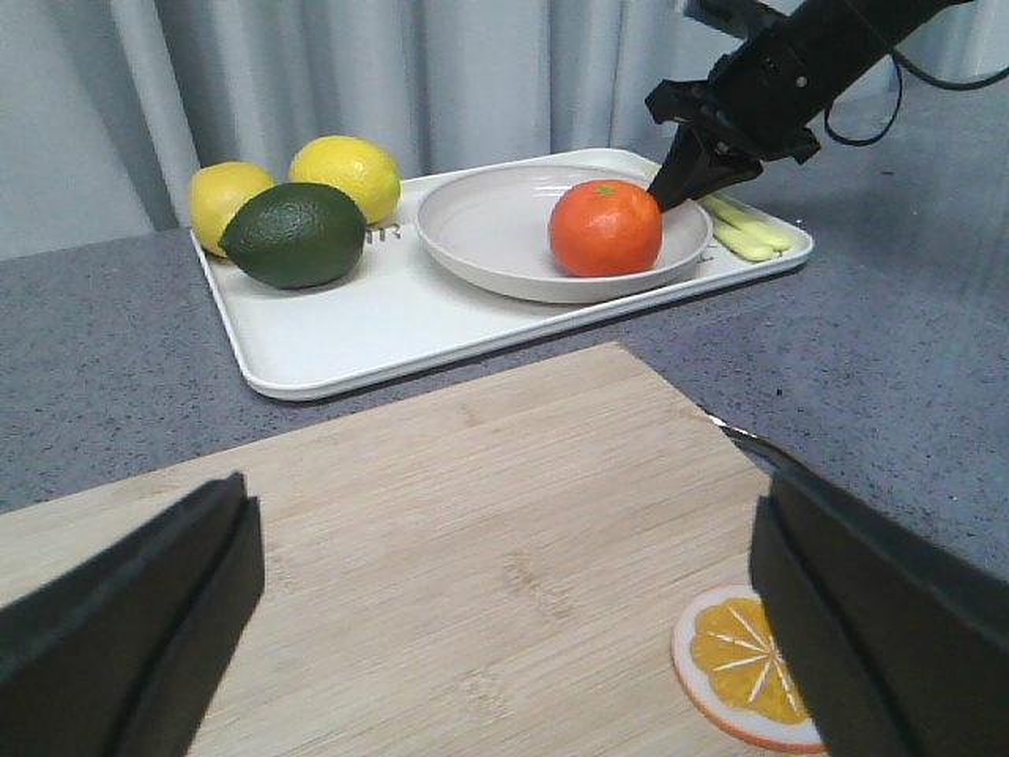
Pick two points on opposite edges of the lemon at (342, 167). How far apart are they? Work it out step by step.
Actual size ≈ 7.7 cm
Endpoints: (304, 145), (398, 200)
Apparent size = √((398 - 304)² + (200 - 145)²) = 109 px
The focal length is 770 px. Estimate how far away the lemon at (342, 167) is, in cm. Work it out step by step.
Distance = focal length × actual size / apparent size = 770 × 7.7 / 109 = 54.4 cm
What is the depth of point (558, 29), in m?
0.71
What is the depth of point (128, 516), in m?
0.30
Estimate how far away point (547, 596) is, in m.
0.27
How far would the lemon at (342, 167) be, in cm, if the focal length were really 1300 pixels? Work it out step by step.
Distance = focal length × actual size / apparent size = 1300 × 7.7 / 109 = 91.8 cm
